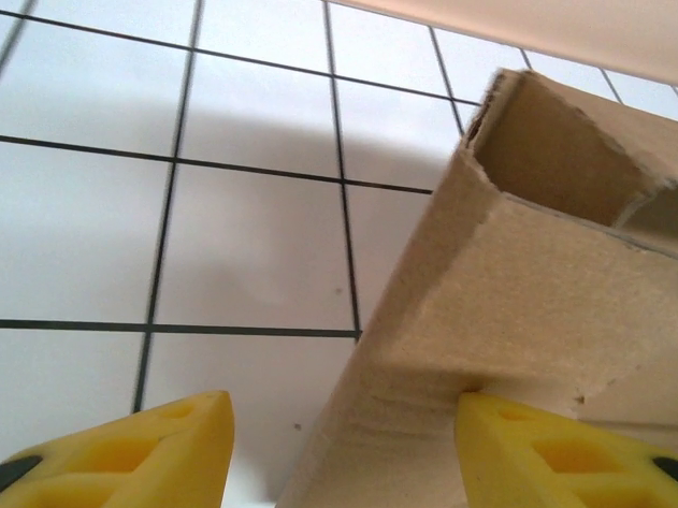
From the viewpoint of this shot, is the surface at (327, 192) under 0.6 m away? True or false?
true
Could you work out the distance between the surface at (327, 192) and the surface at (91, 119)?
That's roughly 0.140 m.
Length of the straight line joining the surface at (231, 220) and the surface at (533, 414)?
roughly 0.186 m
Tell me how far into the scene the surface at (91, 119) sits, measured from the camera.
I'd estimate 0.239 m.
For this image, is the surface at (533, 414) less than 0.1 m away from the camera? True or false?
true
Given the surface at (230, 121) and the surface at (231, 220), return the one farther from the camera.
It's the surface at (230, 121).
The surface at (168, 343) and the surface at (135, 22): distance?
I get 0.230 m.
